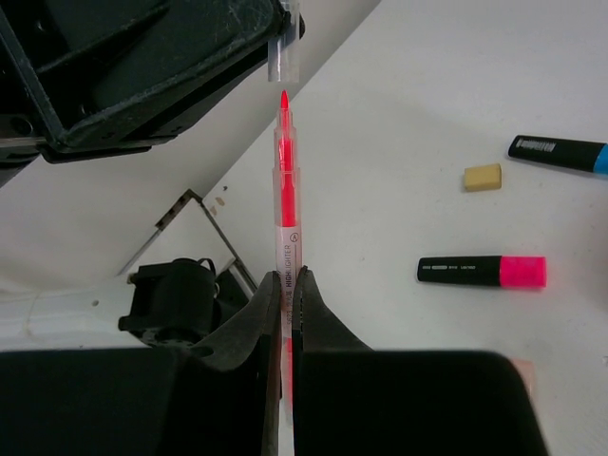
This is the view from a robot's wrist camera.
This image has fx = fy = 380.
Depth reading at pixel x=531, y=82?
Around 39.3 cm.
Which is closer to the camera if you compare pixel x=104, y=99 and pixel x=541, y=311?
Pixel x=104, y=99.
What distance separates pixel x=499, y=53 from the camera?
Around 43.4 cm.
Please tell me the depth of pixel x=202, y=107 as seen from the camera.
Around 14.2 cm.
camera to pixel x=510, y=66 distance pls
Around 41.6 cm.
